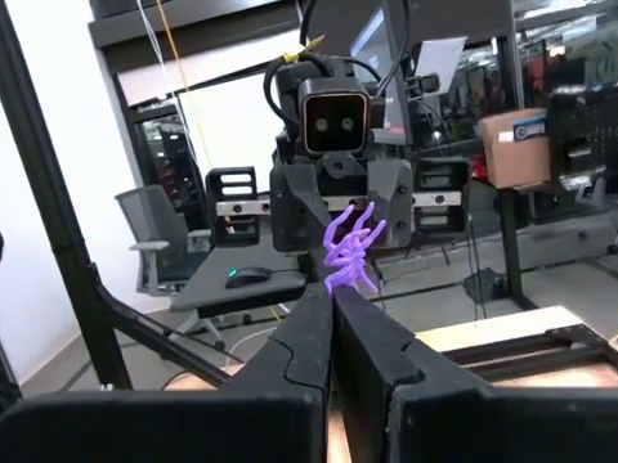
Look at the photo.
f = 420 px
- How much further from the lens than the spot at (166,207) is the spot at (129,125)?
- Roughly 0.49 m
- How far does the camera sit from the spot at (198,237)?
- Roughly 3.13 m
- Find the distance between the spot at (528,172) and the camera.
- Roughly 2.12 m
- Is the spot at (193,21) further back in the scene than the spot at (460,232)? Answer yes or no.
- Yes
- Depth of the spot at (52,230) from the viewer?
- Roughly 0.57 m
